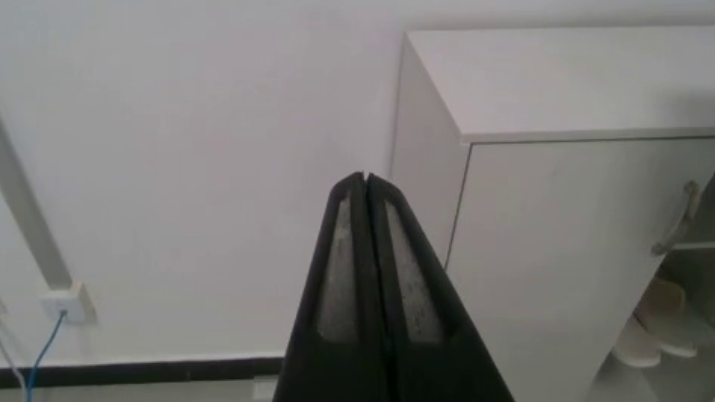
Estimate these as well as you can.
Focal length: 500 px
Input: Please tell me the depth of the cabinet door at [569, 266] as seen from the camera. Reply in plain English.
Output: The cabinet door at [569, 266] lies at roughly 585 millimeters from the camera.
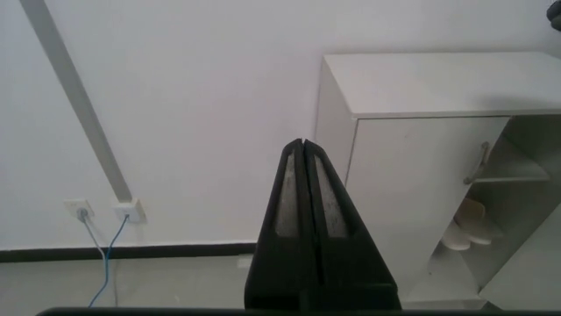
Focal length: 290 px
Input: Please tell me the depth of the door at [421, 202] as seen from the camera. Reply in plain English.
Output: The door at [421, 202] lies at roughly 596 millimeters from the camera.
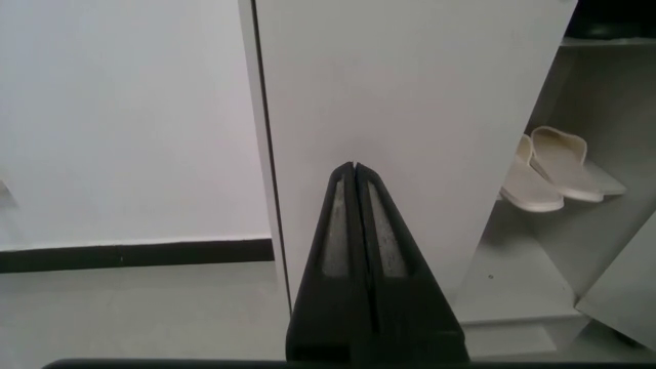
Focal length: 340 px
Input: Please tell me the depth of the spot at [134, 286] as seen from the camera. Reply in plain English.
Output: The spot at [134, 286] lies at roughly 787 millimeters from the camera.
